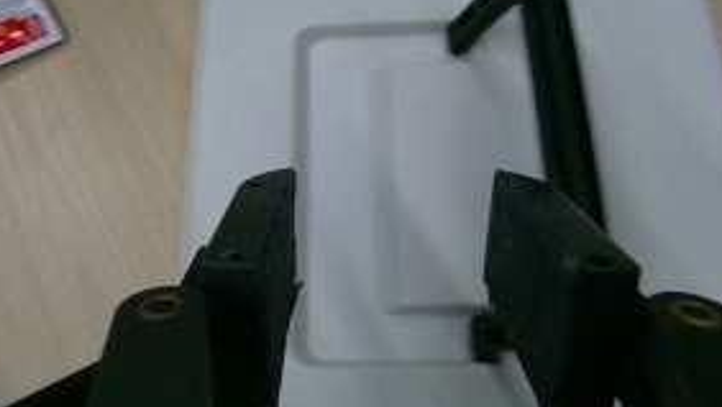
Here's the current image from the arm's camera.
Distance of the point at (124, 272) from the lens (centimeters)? 19.3 centimeters.
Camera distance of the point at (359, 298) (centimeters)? 17.0 centimeters.
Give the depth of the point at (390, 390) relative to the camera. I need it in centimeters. 16.1 centimeters.
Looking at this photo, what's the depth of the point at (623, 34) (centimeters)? 19.2 centimeters.
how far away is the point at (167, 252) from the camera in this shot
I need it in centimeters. 19.5 centimeters.
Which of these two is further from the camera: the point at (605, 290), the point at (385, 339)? The point at (385, 339).
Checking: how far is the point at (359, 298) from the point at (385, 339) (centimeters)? 1.4 centimeters.
